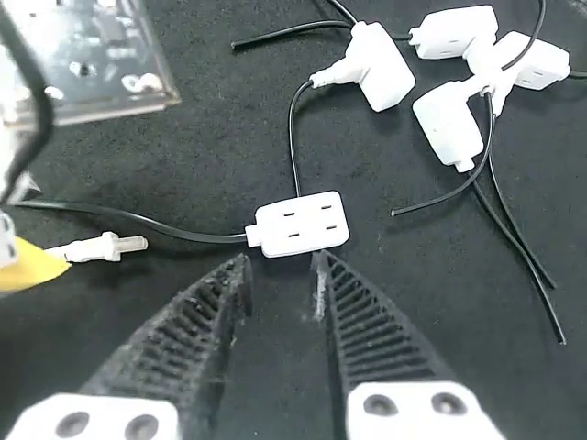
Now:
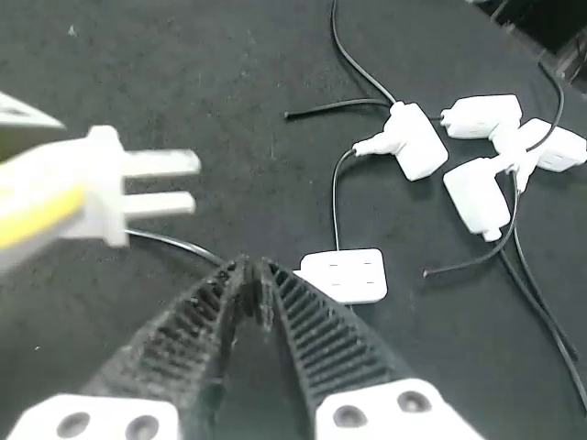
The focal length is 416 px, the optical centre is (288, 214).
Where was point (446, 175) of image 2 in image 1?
[415, 103]
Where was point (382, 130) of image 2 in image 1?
[342, 56]
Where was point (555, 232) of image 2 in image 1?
[533, 157]
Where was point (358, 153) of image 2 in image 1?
[315, 85]
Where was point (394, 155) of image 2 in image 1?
[358, 83]
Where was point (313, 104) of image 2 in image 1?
[263, 31]
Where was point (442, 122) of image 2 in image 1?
[410, 42]
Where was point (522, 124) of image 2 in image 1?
[498, 39]
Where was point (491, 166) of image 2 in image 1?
[462, 90]
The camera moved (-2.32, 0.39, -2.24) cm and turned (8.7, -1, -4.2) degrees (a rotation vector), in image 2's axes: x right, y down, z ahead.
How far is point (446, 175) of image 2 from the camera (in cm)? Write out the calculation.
In image 1: (415, 103)
Lens distortion: small
Corrected for the turn = (415, 103) rotated by (-8.7, 1, 4.2) degrees = (425, 178)
Shift in x = 425 - 446 = -21 px
Pixels from centre = 425 - 288 = 137 px
Depth = (focal length × move right - pixels from centre × move ahead) / shift = (416 × (-2.32) - 137 × (-2.24)) / (-21) = (-965.12 - (-306.88)) / (-21) = -658.24 / (-21) = 31.3 cm
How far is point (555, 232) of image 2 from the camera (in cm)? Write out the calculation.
In image 1: (533, 157)
Lens distortion: small
Corrected for the turn = (533, 157) rotated by (-8.7, 1, 4.2) degrees = (543, 239)
Shift in x = 543 - 555 = -12 px
Pixels from centre = 543 - 288 = 255 px
Depth = (focal length × move right - pixels from centre × move ahead) / shift = (416 × (-2.32) - 255 × (-2.24)) / (-12) = (-965.12 - (-571.2)) / (-12) = -393.92 / (-12) = 32.8 cm
